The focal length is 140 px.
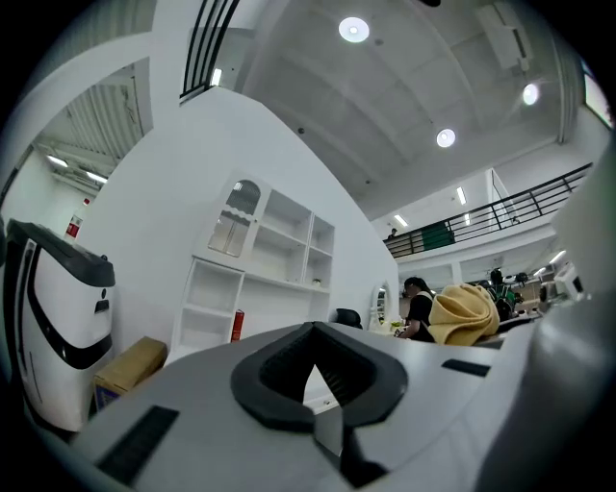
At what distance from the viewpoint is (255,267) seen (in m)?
1.05

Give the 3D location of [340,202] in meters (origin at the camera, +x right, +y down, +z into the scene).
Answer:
(0.413, -0.638, 1.914)

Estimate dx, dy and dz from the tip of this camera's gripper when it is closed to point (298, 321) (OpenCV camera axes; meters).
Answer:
(-0.106, 0.579, 1.063)

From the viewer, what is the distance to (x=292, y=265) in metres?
1.15

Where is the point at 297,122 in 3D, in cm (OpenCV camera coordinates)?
(-29.2, -301.6, 280.3)

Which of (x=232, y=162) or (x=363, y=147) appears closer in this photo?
(x=232, y=162)

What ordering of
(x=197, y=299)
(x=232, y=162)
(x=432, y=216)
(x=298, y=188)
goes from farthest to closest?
(x=432, y=216)
(x=298, y=188)
(x=232, y=162)
(x=197, y=299)

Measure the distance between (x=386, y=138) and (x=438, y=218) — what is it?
2.71 metres

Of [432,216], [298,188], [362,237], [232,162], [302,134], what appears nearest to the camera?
[232,162]

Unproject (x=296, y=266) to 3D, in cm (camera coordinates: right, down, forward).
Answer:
(-10.0, 13.8, 109.0)

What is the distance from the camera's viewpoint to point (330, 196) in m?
1.82

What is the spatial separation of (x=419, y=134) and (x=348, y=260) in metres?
3.70

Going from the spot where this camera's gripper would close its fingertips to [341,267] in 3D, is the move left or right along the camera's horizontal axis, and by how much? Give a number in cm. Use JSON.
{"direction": "right", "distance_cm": 33.5}

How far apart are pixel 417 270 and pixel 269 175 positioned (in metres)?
4.17

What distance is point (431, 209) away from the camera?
11.907 feet

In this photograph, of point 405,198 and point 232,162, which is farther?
point 405,198

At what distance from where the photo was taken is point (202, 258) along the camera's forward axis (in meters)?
0.64

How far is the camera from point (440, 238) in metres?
3.09

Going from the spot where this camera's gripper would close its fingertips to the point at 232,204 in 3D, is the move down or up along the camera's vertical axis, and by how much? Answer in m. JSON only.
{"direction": "up", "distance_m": 0.324}

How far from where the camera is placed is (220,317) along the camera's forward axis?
791 millimetres

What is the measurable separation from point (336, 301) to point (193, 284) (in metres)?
1.23

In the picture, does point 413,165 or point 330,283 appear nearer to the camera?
point 330,283

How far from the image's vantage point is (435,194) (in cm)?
345.5

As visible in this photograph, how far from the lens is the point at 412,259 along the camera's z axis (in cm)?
350.4

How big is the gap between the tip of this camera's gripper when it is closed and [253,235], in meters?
0.82

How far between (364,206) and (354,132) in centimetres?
244.6

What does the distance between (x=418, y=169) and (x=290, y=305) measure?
4.60 meters
